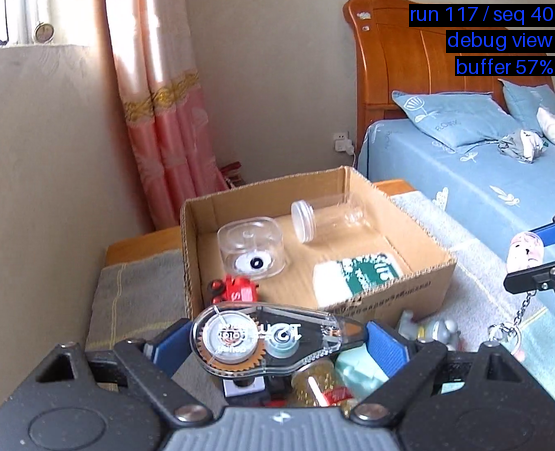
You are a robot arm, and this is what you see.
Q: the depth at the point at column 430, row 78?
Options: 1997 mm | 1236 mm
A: 1236 mm
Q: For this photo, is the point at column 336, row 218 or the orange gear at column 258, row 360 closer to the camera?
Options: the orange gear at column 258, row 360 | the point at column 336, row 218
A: the orange gear at column 258, row 360
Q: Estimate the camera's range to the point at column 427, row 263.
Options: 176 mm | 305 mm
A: 305 mm
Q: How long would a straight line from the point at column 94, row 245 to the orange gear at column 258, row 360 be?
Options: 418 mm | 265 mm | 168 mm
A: 418 mm
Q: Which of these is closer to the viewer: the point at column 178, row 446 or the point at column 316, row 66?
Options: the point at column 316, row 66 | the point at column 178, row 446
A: the point at column 178, row 446
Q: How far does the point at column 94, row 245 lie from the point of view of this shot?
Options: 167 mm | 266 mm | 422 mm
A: 422 mm
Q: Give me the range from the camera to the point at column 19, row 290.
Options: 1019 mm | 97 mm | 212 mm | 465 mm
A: 212 mm
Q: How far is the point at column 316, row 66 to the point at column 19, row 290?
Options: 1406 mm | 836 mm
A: 1406 mm
